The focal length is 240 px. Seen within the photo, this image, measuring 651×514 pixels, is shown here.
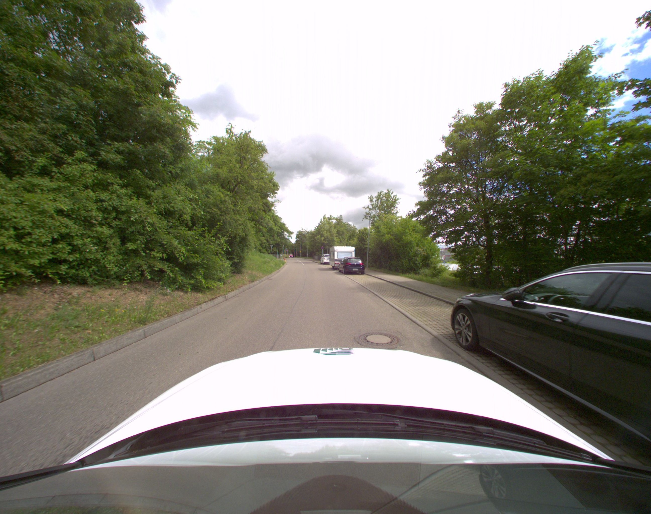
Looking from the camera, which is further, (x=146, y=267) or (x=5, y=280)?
(x=146, y=267)

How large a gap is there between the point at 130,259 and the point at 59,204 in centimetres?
200

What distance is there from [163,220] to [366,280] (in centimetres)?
1110

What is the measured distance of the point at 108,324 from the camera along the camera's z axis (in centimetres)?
464

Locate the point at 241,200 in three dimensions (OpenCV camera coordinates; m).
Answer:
(-3.93, -2.40, 10.80)

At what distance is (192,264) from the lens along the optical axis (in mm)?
8879

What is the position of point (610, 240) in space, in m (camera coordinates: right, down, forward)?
(7.58, -0.41, 6.58)

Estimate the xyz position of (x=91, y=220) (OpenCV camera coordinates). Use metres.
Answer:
(-5.48, -0.79, 5.60)

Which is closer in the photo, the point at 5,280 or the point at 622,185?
the point at 5,280

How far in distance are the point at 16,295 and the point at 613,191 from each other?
12685 mm

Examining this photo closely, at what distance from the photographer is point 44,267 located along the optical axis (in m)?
4.86

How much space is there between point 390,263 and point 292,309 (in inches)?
692

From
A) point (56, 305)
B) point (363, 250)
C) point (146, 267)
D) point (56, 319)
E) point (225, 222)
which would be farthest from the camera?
point (363, 250)

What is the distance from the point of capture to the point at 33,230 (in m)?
4.78

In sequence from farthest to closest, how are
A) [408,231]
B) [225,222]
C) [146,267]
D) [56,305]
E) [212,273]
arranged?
[408,231] → [225,222] → [212,273] → [146,267] → [56,305]

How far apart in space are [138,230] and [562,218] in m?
12.3

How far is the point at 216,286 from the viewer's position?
9.42m

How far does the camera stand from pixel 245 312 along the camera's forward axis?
6884mm

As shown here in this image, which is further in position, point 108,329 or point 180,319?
point 180,319

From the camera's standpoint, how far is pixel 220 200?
918 centimetres

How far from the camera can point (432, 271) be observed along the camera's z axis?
16222 mm

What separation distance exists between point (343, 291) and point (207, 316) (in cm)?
583

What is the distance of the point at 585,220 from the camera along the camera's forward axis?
702 cm
